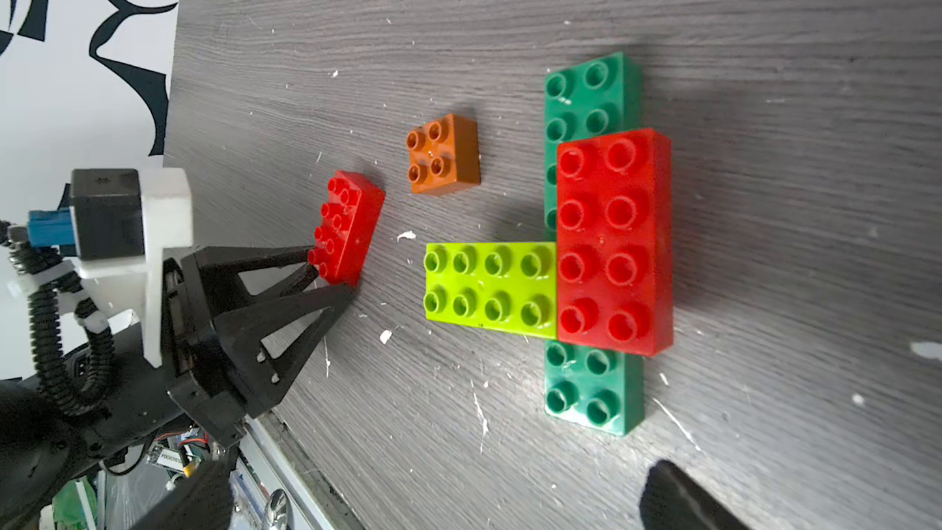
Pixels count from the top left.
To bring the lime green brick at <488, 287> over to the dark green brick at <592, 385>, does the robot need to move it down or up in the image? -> down
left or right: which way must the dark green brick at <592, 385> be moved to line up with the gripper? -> left
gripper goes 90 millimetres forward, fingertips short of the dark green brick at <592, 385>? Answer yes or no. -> No
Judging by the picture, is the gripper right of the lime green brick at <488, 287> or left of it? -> left
